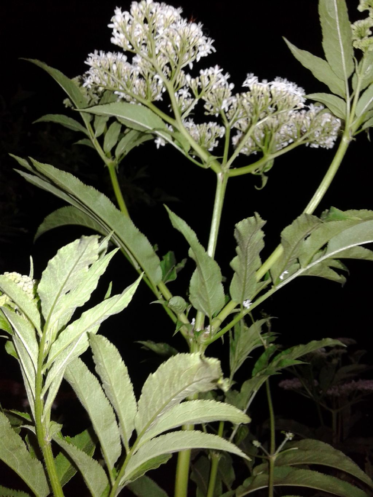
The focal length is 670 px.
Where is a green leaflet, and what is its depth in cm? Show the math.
Position in the image: (97, 213)
Edge pixels: (13, 155), (161, 272)
Size in pixels = √((161 - 13)² + (272 - 155)²) = 189 px
True size ≈ 12.4 cm
Depth = focal length · true size / size in pixels = 670 · 12.4 / 189 = 44.0 cm
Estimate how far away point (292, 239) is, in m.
0.42
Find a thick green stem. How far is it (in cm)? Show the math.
Position in the image: (313, 200)
Edge pixels: (257, 280), (348, 130)
Size in pixels = √((348 - 257)² + (280 - 130)²) = 175 px
True size ≈ 12.3 cm
Depth = focal length · true size / size in pixels = 670 · 12.3 / 175 = 47.1 cm
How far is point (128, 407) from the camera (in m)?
0.35
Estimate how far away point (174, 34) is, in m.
0.49
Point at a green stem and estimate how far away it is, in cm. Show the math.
Position in the image: (42, 425)
Edge pixels: (43, 333), (54, 495)
Size in pixels = √((54 - 43)² + (495 - 333)²) = 162 px
True size ≈ 8.2 cm
Depth = focal length · true size / size in pixels = 670 · 8.2 / 162 = 33.9 cm
